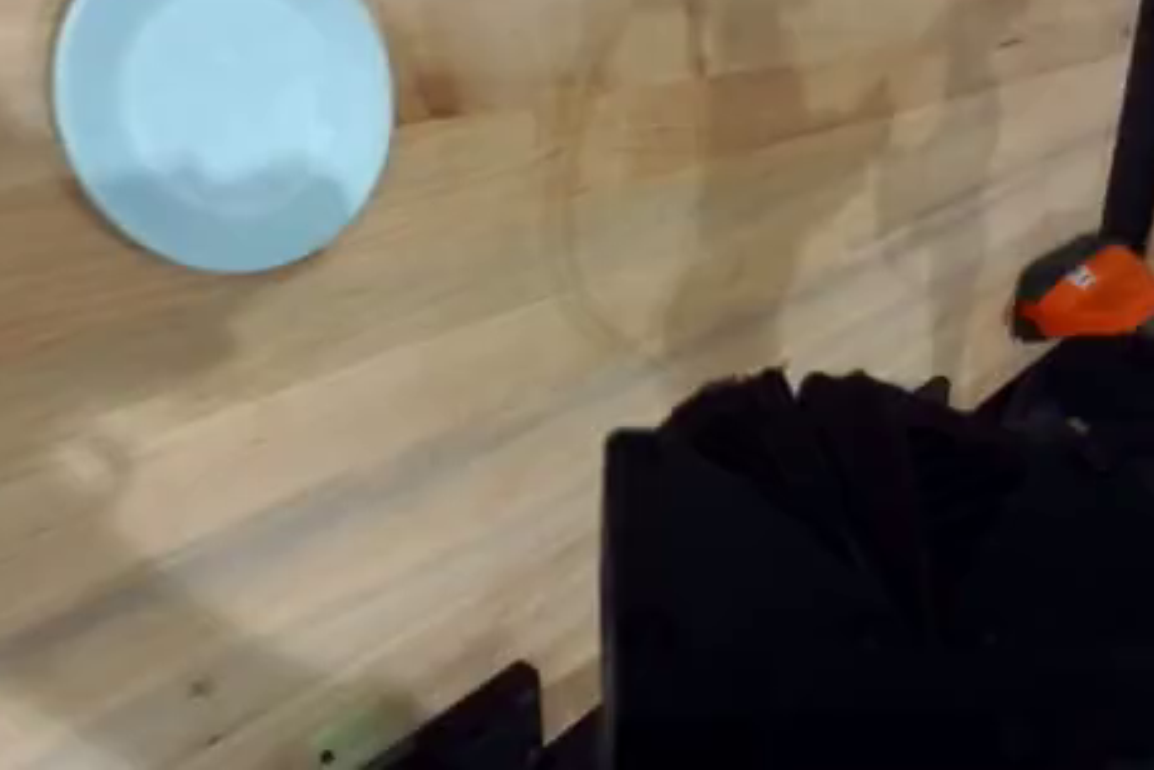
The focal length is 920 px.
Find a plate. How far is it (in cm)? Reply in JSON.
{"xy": [223, 84], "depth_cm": 30.3}
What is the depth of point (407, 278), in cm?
38.0
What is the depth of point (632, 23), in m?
0.438
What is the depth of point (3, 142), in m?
0.266
